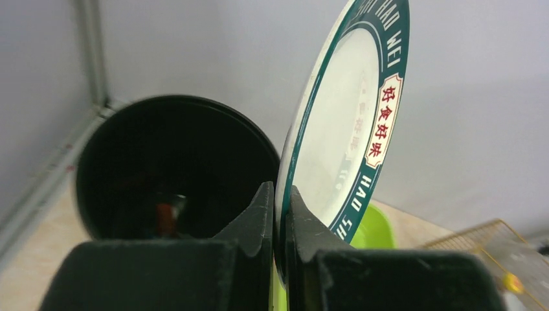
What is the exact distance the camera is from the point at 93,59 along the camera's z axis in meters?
0.540

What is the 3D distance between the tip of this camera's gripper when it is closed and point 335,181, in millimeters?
88

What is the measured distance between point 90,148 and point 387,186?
26.67 inches

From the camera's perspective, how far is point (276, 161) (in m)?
0.390

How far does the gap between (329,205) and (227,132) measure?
0.239m

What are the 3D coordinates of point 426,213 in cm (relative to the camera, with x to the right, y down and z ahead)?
(43.7, 17.1, 82.2)

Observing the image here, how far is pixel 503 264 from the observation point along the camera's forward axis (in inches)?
22.28

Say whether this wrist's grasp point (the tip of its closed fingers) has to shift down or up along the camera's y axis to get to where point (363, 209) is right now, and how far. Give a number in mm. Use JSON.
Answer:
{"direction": "down", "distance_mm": 31}

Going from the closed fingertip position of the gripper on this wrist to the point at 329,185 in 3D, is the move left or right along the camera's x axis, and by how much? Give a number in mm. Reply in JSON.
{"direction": "right", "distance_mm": 39}

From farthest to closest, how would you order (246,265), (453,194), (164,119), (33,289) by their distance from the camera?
(453,194), (33,289), (164,119), (246,265)

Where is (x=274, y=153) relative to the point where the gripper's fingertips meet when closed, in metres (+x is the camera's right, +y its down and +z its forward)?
(-0.006, -0.023, 0.244)

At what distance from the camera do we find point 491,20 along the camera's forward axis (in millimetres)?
408

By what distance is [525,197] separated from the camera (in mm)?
694

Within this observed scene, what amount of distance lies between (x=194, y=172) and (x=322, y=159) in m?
0.362

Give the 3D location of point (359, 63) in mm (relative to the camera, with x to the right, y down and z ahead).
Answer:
(53, -60, 184)

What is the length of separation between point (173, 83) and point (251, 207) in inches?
21.78

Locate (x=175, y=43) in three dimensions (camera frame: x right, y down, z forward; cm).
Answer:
(-19.2, -20.7, 51.3)

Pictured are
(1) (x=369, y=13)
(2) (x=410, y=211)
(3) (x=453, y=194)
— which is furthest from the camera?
(2) (x=410, y=211)

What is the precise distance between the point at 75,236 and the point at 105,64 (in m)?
0.343

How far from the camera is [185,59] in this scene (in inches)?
21.21

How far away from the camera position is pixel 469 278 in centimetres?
3.1

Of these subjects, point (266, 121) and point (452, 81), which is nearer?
point (452, 81)

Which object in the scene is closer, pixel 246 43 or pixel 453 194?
pixel 246 43

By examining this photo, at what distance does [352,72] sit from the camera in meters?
0.183

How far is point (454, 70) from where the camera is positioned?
0.473 metres

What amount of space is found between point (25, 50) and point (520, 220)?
115.1 centimetres

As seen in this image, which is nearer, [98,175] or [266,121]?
[98,175]
